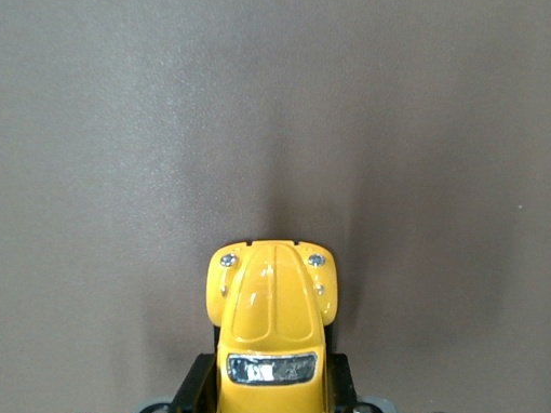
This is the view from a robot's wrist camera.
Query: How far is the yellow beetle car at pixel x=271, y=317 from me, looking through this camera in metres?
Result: 0.138m.
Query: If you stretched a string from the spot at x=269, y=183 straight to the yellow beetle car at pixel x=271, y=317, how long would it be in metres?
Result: 0.050m.
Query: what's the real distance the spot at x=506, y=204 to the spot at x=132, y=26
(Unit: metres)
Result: 0.156m.
